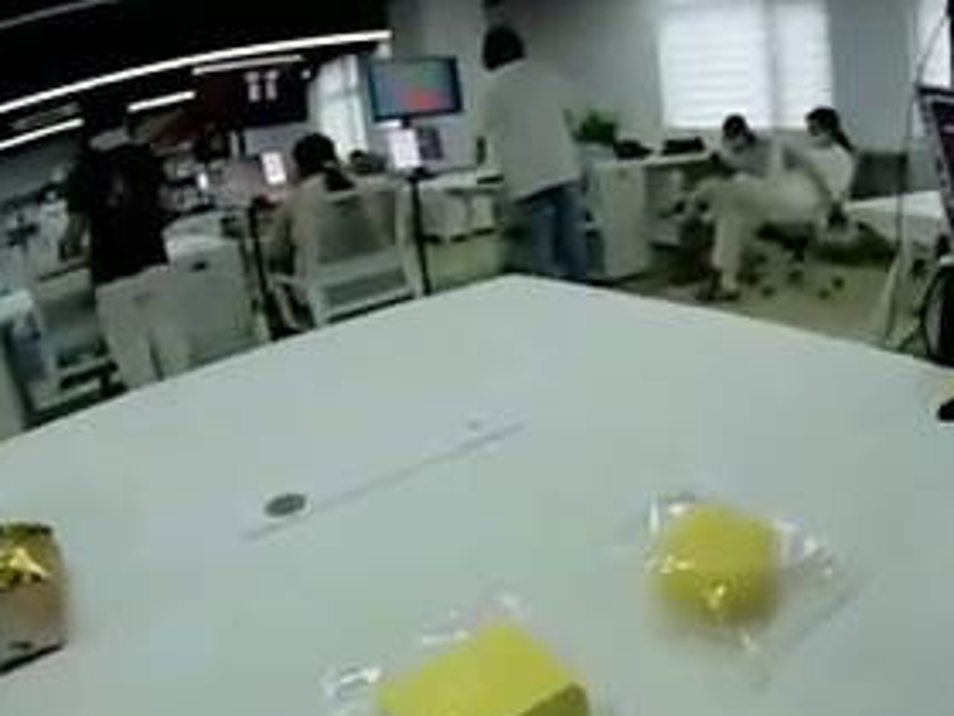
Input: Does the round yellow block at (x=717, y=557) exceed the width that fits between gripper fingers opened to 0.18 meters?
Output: No.
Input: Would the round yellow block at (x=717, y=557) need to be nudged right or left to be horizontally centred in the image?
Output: left
